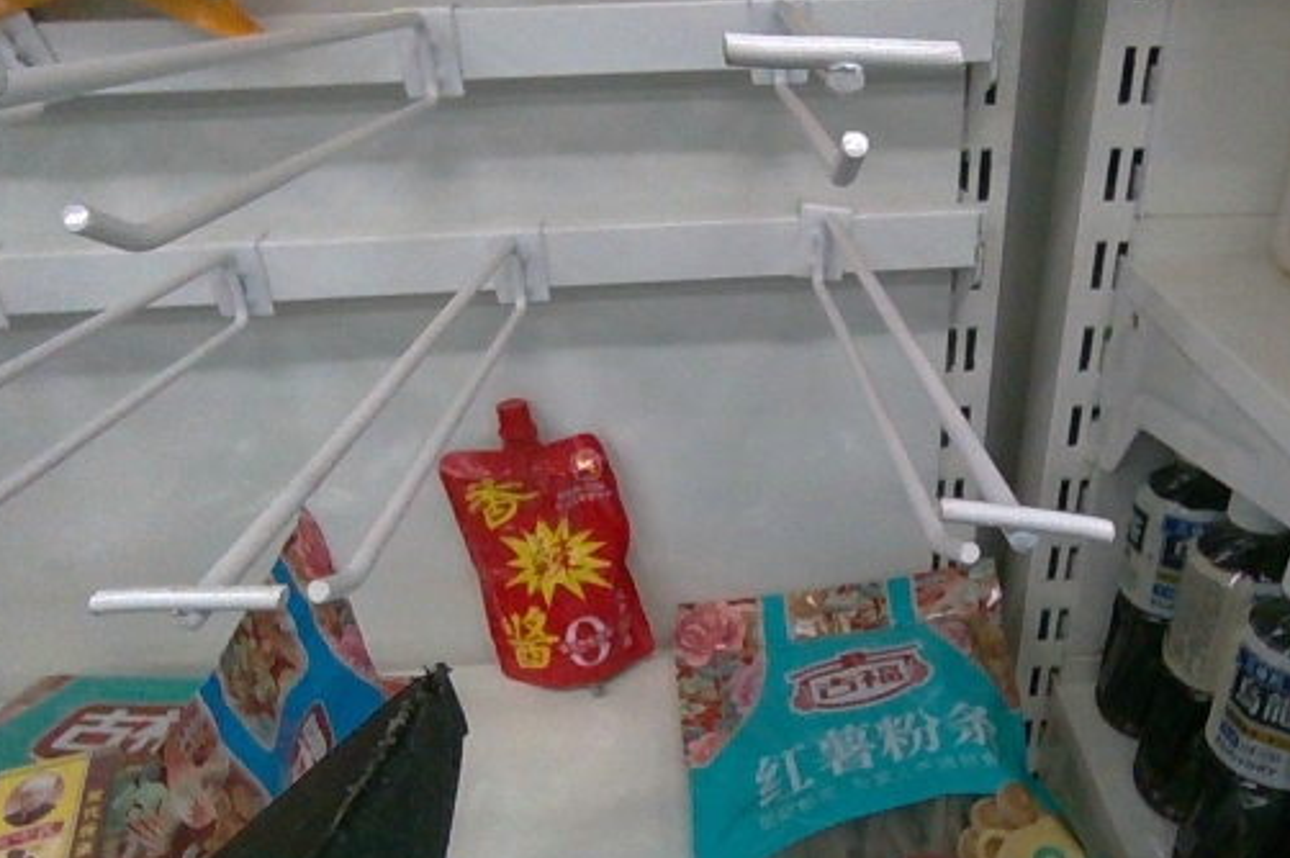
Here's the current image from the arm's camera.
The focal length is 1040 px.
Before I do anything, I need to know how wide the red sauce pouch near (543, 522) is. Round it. Roughly 9 cm
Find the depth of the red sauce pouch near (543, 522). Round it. Roughly 58 cm
